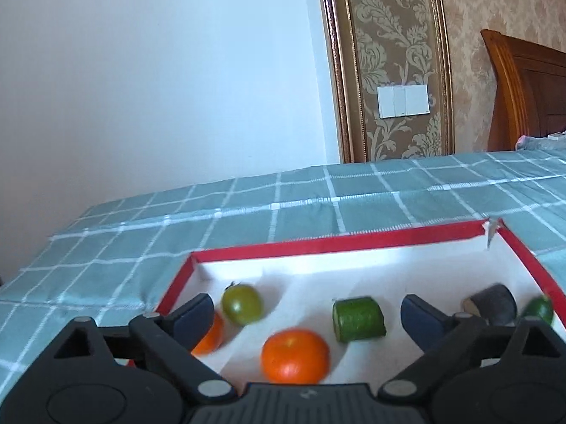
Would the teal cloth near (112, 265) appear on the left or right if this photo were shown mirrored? Right
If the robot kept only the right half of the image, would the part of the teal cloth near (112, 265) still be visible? No
